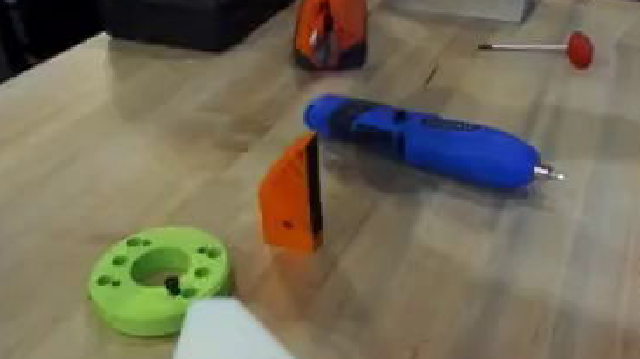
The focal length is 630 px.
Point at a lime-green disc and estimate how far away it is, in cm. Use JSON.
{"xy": [143, 309], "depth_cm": 37.6}
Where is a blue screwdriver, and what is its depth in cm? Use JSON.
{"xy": [476, 154], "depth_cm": 48.3}
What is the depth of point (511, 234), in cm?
46.1
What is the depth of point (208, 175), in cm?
52.8
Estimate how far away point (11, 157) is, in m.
0.551
